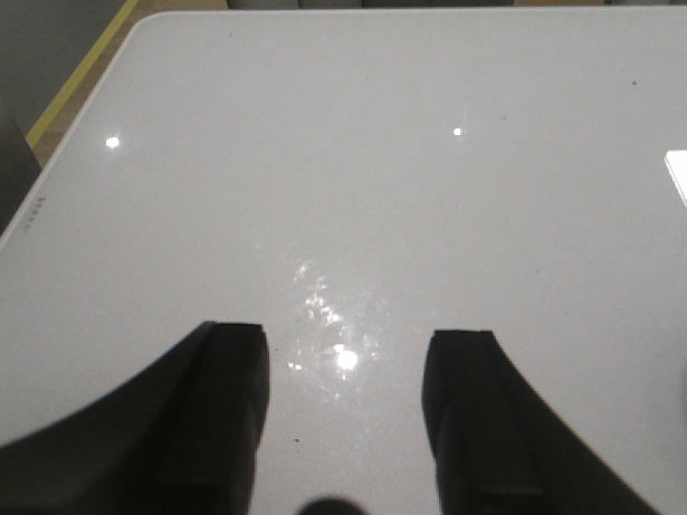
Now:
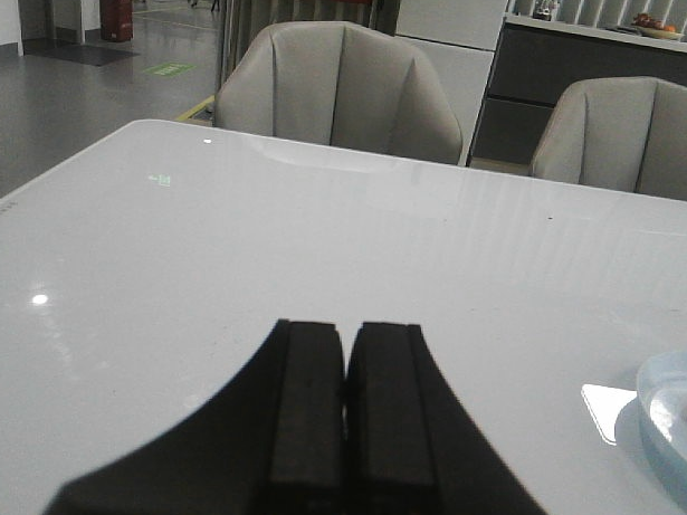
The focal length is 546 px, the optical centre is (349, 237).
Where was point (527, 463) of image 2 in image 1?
hidden
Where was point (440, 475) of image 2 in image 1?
on the gripper
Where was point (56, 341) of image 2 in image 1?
hidden
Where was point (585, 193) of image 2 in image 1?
[681, 26]
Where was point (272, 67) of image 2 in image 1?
out of view
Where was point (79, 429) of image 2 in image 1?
hidden
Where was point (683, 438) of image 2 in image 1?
out of view
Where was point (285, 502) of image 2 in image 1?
on the gripper
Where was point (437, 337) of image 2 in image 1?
[500, 322]
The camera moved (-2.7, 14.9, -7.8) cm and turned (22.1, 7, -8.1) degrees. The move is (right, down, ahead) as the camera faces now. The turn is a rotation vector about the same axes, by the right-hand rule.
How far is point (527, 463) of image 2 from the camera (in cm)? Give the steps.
In image 1: hidden, so can't triangulate
Estimated depth ≈ 34.0 cm
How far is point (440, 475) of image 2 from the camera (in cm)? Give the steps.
In image 1: it moves with the camera, so can't triangulate
Estimated depth ≈ 7.3 cm
